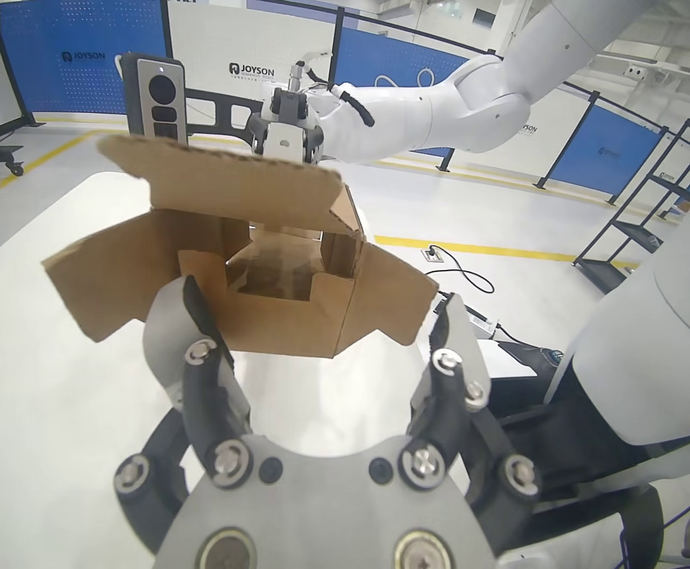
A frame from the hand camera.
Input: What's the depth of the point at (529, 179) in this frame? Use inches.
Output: approximately 129.0 in
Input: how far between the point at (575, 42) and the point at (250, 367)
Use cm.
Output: approximately 53.1 cm
